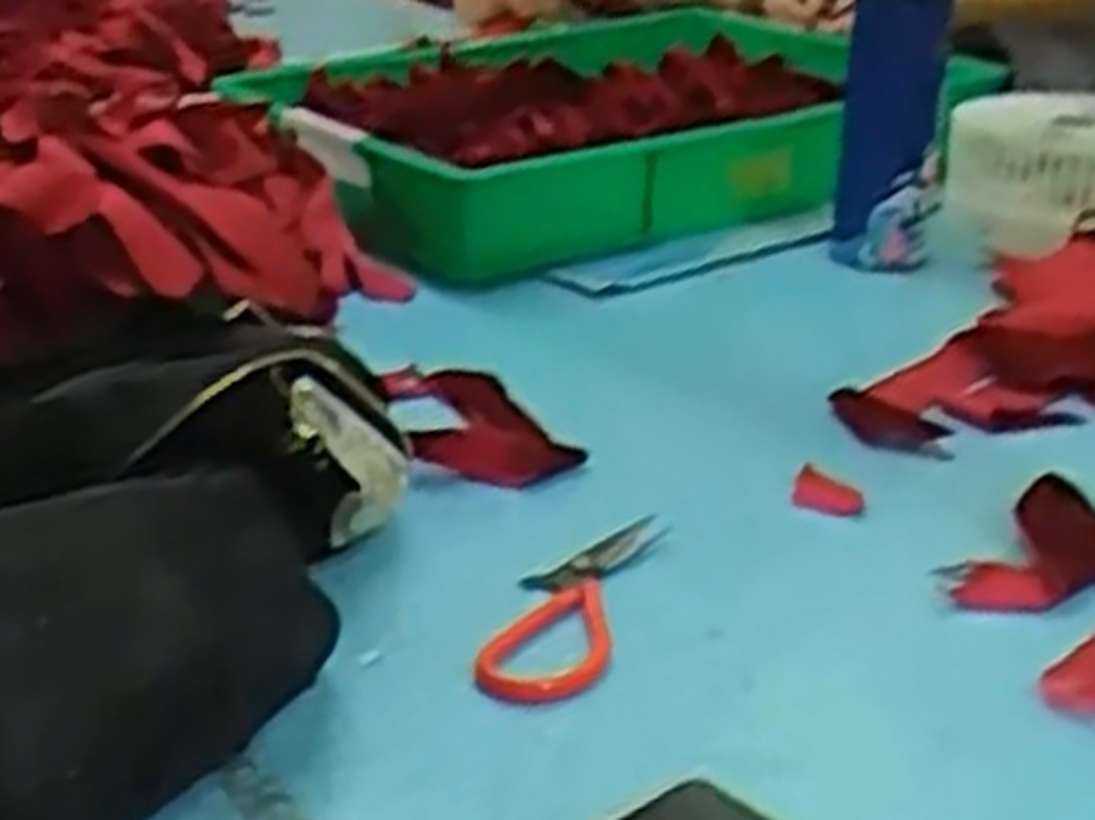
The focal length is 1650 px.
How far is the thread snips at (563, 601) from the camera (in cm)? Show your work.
Opposite edges: (643, 517), (527, 706)
Actual span ≈ 9.8 cm
Apparent span = √((643 - 527)² + (706 - 517)²) = 222 px
Distance = focal length × actual span / apparent span = 1650 × 9.8 / 222 = 72.8 cm
